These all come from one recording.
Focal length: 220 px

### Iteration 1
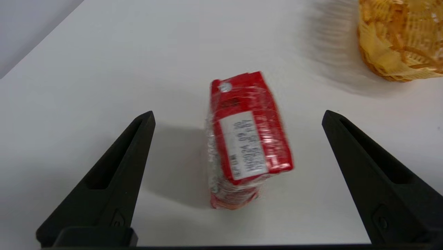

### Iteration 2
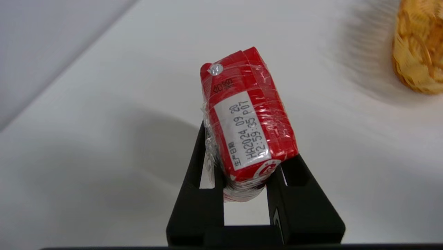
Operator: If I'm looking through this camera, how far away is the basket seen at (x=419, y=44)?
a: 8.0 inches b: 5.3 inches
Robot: a
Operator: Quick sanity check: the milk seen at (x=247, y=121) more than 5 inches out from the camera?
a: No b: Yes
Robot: a
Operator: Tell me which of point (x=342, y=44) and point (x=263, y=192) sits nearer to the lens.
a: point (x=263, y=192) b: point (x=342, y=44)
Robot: a
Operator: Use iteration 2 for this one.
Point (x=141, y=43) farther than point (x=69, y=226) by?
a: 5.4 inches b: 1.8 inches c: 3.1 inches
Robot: c
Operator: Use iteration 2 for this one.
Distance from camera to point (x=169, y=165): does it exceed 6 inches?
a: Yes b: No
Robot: a
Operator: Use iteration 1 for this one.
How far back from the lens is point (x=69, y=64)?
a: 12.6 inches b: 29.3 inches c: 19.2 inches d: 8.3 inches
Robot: d
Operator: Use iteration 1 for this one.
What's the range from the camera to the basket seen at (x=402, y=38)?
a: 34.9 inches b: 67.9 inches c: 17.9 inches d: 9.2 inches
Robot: d
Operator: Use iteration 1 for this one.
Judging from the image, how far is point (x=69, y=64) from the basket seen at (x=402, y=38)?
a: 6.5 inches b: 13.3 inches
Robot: b
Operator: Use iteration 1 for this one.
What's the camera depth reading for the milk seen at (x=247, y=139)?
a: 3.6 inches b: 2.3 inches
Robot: a
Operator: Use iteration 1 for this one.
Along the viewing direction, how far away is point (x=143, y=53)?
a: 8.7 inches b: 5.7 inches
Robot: a
